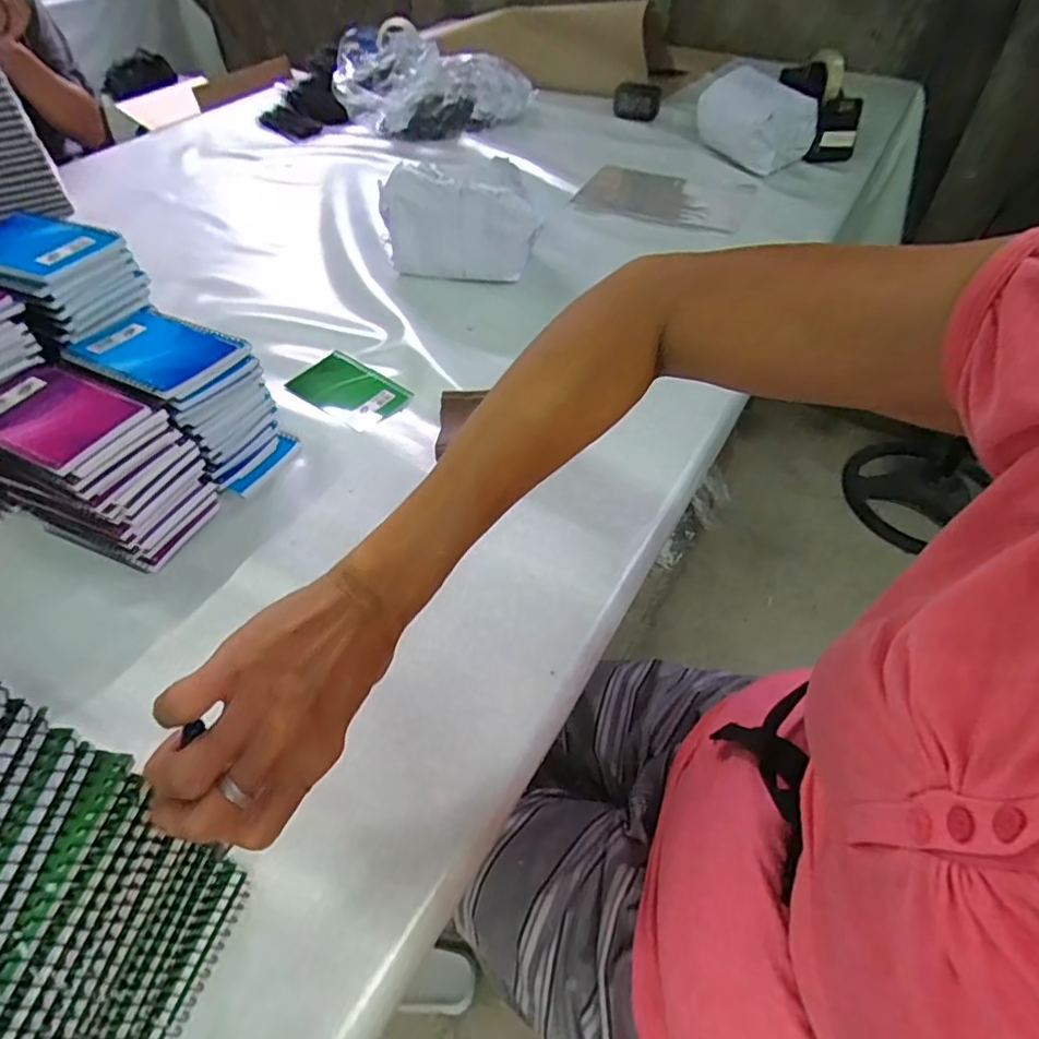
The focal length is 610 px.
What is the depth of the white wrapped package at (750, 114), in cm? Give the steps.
Opposite edges: (701, 92), (808, 150)
Real size ≈ 20.3 cm
Size in the image = √((808 - 701)² + (150 - 92)²) = 122 px
Depth = focal length · real size / size in the image = 610 · 20.3 / 122 = 101.5 cm
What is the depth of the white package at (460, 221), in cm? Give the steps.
Opposite edges: (382, 220), (542, 221)
Real size ≈ 20.2 cm
Size in the image = √((542 - 382)² + (221 - 220)²) = 160 px
Depth = focal length · real size / size in the image = 610 · 20.2 / 160 = 77.0 cm
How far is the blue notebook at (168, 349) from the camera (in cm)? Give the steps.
Opposite edges: (63, 356), (250, 350)
Real size ≈ 16.4 cm
Size in the image = √((250 - 63)² + (356 - 350)²) = 187 px
Depth = focal length · real size / size in the image = 610 · 16.4 / 187 = 53.5 cm
